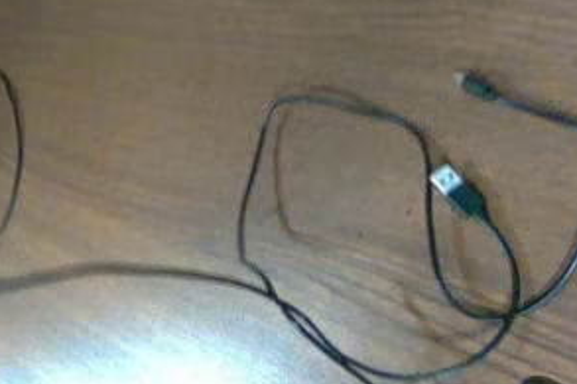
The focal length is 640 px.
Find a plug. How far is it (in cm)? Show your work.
Position in the image: (465, 199)
Edge pixels: (436, 169), (485, 218)
Apparent span = sqrt((485 - 436)**2 + (218 - 169)**2) = 69 px
Real span ~ 3.7 cm
Depth = focal length * real span / apparent span = 640 * 3.7 / 69 = 34.3 cm
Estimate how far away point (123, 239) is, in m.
0.550
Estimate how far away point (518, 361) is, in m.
0.321
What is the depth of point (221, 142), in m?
0.486
